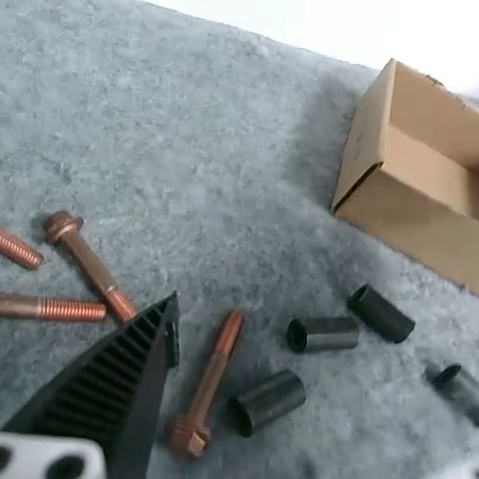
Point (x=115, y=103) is 0.0 inches above the tabletop.
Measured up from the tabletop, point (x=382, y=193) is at 1.4 inches.
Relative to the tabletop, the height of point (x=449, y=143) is 0.6 inches.
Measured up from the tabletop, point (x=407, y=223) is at 1.1 inches.
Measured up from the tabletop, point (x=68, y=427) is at 4.1 inches.
